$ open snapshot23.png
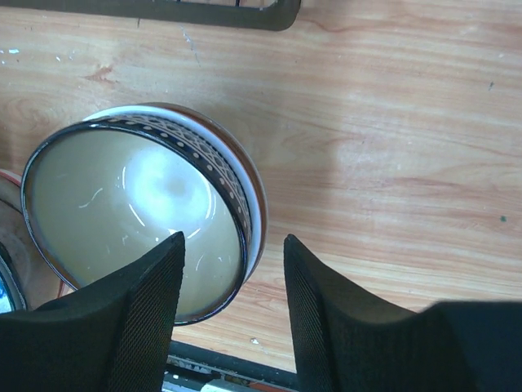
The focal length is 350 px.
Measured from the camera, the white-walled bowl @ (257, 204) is 17.1 centimeters away.
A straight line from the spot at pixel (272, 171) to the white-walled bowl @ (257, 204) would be 7.4 centimeters long.
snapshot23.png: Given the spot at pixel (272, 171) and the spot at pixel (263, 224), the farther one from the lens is the spot at pixel (272, 171).
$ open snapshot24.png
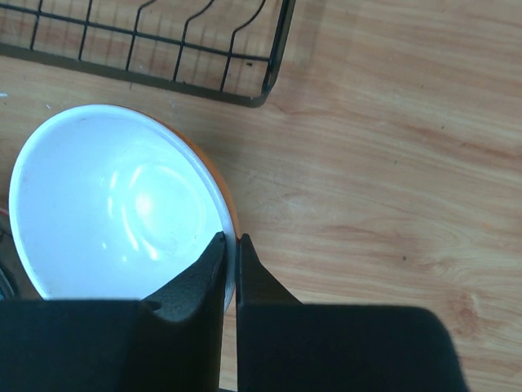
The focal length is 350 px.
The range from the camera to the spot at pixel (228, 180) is 29.0 centimeters.
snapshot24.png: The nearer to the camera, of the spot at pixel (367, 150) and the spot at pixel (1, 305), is the spot at pixel (1, 305).
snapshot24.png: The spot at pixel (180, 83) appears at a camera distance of 27.7 centimeters.
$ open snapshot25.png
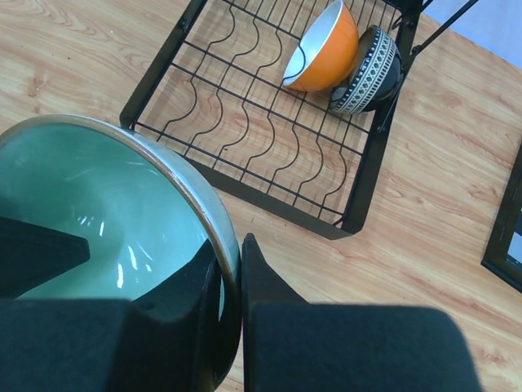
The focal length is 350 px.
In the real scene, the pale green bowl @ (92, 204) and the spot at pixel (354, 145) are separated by 40.0 centimeters, point to point.
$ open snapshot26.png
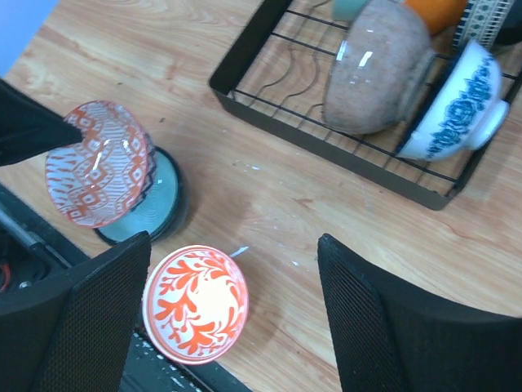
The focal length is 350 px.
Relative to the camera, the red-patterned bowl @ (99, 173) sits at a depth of 32.1 centimeters.
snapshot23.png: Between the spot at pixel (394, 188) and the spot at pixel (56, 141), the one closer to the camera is the spot at pixel (56, 141).
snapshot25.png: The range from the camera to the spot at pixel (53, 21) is 42.3 centimeters.
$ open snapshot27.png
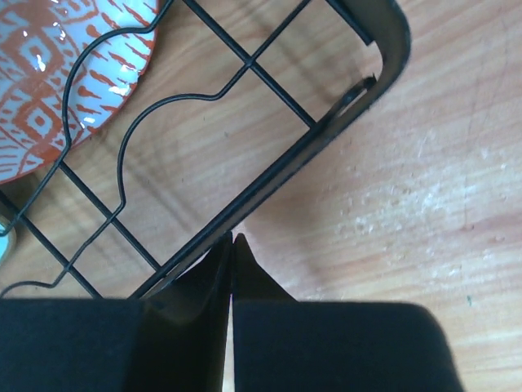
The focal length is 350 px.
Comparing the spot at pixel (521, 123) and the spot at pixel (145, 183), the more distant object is the spot at pixel (145, 183).
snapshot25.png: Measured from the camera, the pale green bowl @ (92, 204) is 15.2 centimeters away.
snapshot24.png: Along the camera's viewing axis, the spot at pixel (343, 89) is 28.5 centimeters out.
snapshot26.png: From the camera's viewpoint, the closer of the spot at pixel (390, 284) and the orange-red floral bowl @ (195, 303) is the spot at pixel (390, 284).
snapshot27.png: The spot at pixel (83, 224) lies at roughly 18.6 centimeters from the camera.
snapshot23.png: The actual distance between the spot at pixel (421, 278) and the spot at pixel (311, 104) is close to 13.9 centimeters.
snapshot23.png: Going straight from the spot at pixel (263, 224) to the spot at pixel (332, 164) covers 7.7 centimeters.
